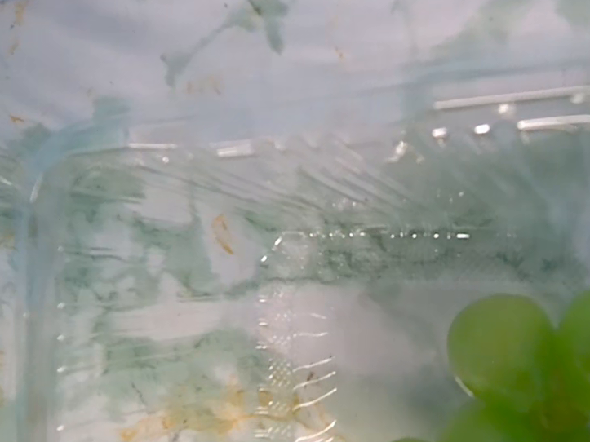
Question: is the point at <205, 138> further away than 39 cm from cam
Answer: No.

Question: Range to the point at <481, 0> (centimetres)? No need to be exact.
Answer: Somewhere near 13 cm.

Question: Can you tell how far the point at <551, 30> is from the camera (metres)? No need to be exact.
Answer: 0.12 m from the camera.

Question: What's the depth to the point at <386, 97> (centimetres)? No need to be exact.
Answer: I'd say 14 cm.

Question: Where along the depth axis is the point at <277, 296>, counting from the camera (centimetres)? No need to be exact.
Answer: I'd say 15 cm.

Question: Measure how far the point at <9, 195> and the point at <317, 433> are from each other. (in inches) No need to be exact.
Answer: Just about 6 in.

